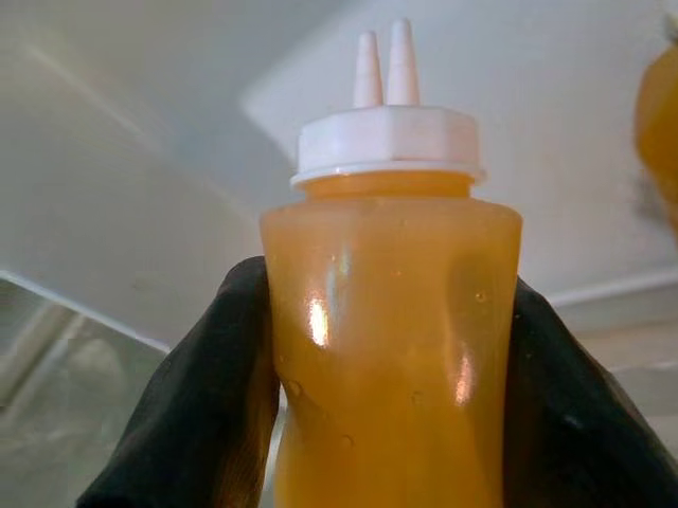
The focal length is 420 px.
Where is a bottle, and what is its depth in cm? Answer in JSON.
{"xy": [392, 267], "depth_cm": 6.4}
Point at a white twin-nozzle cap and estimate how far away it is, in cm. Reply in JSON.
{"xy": [398, 134], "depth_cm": 6.6}
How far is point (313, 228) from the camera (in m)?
0.067
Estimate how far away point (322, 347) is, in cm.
6.8
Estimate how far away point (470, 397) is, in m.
0.067
